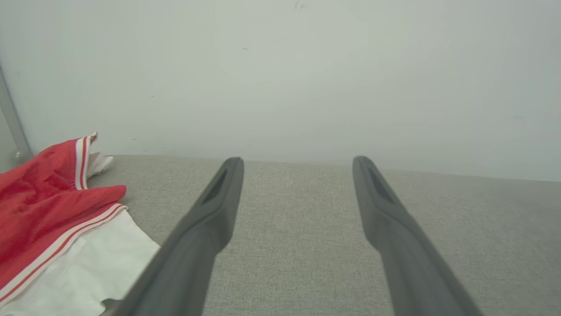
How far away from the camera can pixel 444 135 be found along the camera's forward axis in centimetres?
63.5

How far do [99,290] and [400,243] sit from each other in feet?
0.89

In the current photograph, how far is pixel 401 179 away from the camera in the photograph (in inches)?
16.99

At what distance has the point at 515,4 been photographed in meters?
0.49

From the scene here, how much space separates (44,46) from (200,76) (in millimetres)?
334

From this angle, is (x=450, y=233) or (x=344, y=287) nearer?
(x=344, y=287)

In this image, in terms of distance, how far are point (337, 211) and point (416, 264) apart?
0.30 meters

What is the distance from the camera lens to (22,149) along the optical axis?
2.336 ft

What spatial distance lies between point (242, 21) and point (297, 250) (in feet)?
1.52

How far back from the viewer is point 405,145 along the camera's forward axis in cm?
65.4

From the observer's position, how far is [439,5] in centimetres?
50.8

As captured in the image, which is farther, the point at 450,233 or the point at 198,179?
the point at 198,179

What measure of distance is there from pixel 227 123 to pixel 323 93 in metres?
0.23

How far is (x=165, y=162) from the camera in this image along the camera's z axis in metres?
0.47

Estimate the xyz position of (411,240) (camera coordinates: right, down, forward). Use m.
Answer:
(0.032, 0.020, 0.066)

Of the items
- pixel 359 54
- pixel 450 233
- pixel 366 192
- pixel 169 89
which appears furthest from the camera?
pixel 169 89

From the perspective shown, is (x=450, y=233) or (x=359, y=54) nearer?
(x=450, y=233)

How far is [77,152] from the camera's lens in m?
0.38

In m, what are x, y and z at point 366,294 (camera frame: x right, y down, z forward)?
(0.078, 0.124, 0.250)

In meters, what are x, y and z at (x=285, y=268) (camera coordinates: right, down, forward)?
(0.006, 0.108, 0.276)

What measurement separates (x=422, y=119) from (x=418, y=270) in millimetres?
649

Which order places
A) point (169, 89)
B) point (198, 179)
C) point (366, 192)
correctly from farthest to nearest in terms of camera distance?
point (169, 89), point (198, 179), point (366, 192)

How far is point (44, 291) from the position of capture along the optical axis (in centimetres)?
24.1
